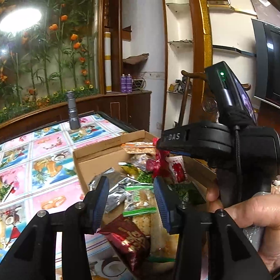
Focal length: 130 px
the depth at the grey flashlight @ (72, 112) (centimetres)?
44.9 cm
How far into the scene is the dark red packet @ (130, 241), counting from the camera (centimetres)?
10.4 cm
Of pixel (128, 256) and the green-sealed cracker bag @ (139, 200), which one is farther from the camera?
the green-sealed cracker bag @ (139, 200)
Find the depth of the silver packet @ (115, 189). Answer in centimetres.
17.8 cm
What's the 3D distance the cardboard box @ (89, 166) to the grey flashlight @ (72, 112) (centimetres)?
27.4 cm
What's the depth to the cardboard box @ (89, 166) (centimetres)?
28.2 cm
Pixel (149, 118) nearer to the lens than pixel (35, 175)? (Y/N)
N
what's the real distance the dark red packet @ (130, 241) to the green-sealed cracker bag @ (139, 200)
Answer in centimetres.
5.7 cm
